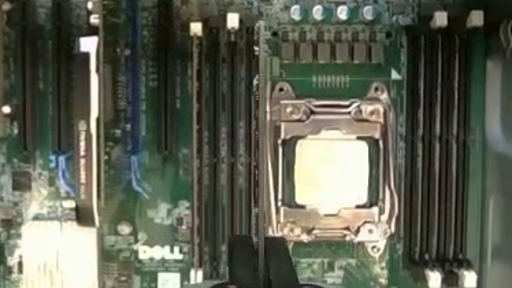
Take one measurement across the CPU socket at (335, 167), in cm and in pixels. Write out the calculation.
Actual span: about 7.2 cm
Opposite edges: (271, 170), (394, 166)
Apparent span = sqrt((394 - 271)^2 + (170 - 166)^2) = 123 px
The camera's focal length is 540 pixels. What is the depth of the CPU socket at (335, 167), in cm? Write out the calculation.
Distance = focal length * actual span / apparent span = 540 * 7.2 / 123 = 31.6 cm
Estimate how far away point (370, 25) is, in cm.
31.3
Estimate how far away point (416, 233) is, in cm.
31.7
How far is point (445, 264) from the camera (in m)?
0.310
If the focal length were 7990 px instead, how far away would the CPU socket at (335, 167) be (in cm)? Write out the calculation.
Distance = focal length * actual span / apparent span = 7990 * 7.2 / 123 = 467.7 cm
